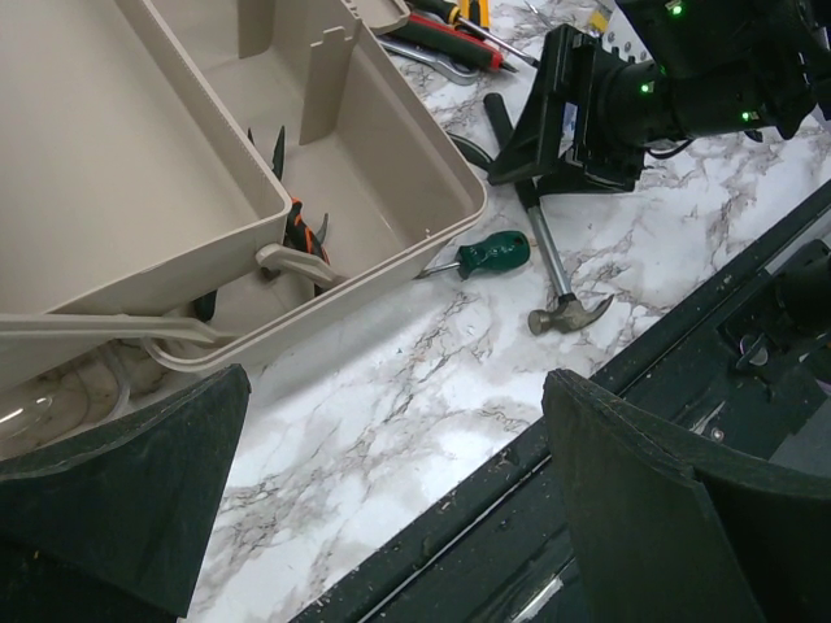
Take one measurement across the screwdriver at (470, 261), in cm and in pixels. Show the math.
True size ~ 9.1 cm
Edges: (421, 278), (528, 243)
Size in the image = sqrt((528 - 421)**2 + (278 - 243)**2) = 113 px
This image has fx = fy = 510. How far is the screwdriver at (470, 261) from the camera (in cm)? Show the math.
Depth = focal length * true size / size in the image = 510 * 9.1 / 113 = 41.1 cm
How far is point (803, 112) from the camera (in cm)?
27.4
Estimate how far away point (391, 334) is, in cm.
39.0
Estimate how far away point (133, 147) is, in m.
0.250
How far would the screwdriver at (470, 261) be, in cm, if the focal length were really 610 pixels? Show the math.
Depth = focal length * true size / size in the image = 610 * 9.1 / 113 = 49.1 cm
